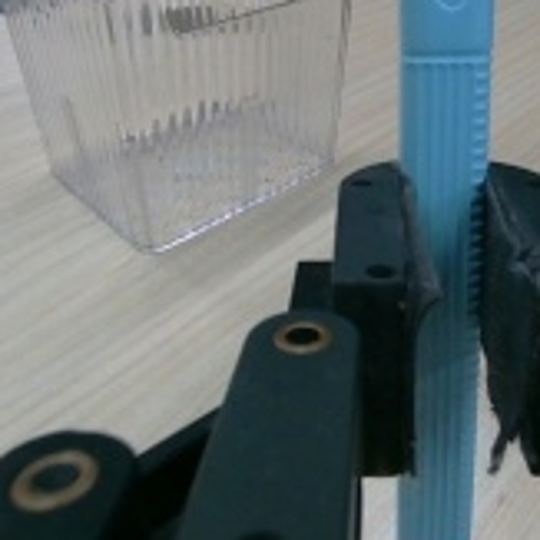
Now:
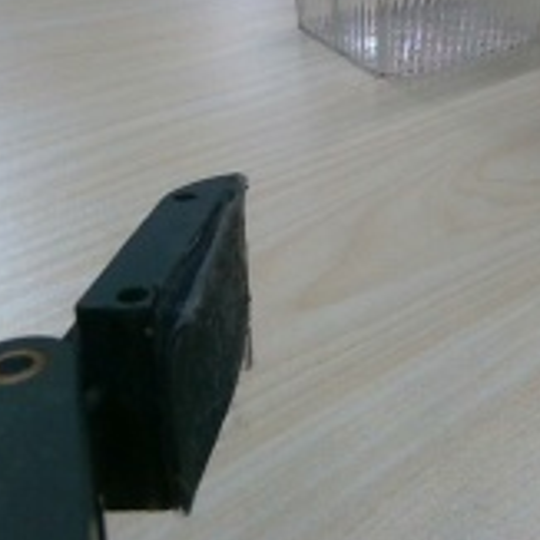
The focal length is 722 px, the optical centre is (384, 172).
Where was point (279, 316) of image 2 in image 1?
out of view
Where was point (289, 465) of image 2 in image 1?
out of view
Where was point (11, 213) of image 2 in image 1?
out of view
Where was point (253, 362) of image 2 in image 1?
out of view
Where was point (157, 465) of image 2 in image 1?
on the gripper
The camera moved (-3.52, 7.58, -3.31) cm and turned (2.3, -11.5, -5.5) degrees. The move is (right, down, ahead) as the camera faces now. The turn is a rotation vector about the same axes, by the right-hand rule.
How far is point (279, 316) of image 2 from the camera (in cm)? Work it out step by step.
Same point in image 1: out of view, so can't triangulate
Depth by eye ≈ 18.7 cm
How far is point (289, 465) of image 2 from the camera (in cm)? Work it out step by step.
Same point in image 1: out of view, so can't triangulate
Depth by eye ≈ 15.0 cm
